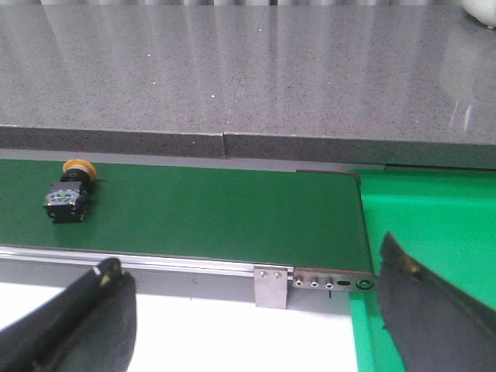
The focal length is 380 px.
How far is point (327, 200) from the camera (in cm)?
44.5
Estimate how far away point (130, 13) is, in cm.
100.1
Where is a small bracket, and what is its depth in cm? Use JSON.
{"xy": [271, 278], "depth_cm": 38.4}
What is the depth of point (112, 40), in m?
0.84
